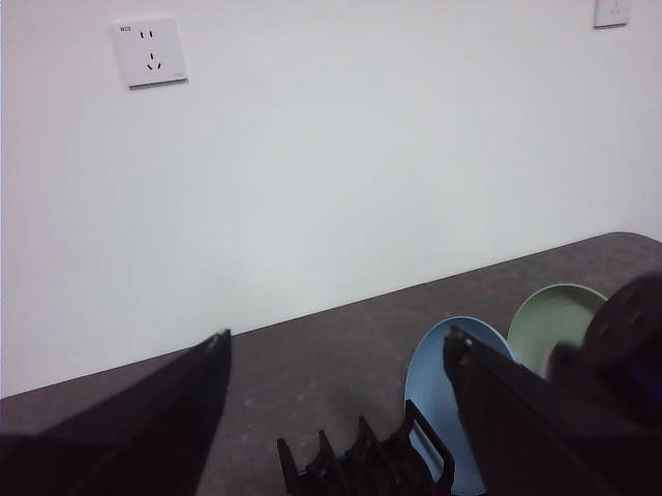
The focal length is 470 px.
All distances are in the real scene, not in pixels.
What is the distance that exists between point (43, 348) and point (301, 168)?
20.95 inches

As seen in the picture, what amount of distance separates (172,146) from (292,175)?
0.200m

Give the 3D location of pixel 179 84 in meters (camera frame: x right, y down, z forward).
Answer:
(-0.241, -0.249, 0.713)

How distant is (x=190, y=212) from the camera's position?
0.792 metres

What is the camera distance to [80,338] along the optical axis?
2.663 feet

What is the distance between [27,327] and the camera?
2.544 ft

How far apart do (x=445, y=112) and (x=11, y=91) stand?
682mm

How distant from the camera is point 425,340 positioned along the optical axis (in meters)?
0.623

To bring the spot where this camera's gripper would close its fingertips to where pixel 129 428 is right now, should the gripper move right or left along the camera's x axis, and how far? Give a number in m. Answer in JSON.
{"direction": "left", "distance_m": 0.036}

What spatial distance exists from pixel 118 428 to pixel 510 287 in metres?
0.940

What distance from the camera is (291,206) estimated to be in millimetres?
844

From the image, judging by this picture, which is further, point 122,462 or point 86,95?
point 86,95

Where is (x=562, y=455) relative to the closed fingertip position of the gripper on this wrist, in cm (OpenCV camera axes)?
(3.7, 0.7, -5.5)

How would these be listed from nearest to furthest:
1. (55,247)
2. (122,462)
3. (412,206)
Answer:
1. (122,462)
2. (55,247)
3. (412,206)

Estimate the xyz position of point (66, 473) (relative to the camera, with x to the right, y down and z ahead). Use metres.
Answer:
(-0.038, 0.031, 0.065)

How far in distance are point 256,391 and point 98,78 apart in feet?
1.719

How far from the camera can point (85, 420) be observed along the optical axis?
3.32 inches

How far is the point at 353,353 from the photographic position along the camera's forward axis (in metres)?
0.814

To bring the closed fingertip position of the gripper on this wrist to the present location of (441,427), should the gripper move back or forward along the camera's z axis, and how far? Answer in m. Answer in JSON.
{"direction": "forward", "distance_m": 0.457}

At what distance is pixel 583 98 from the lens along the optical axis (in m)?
0.940

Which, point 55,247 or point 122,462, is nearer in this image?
point 122,462

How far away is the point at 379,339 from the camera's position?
2.770ft

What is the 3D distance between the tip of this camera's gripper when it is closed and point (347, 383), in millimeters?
642

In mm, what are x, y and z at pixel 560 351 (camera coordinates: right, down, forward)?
(116, 54, 248)

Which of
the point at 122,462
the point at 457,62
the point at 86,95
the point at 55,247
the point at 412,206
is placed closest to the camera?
the point at 122,462

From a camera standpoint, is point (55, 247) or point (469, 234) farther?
point (469, 234)
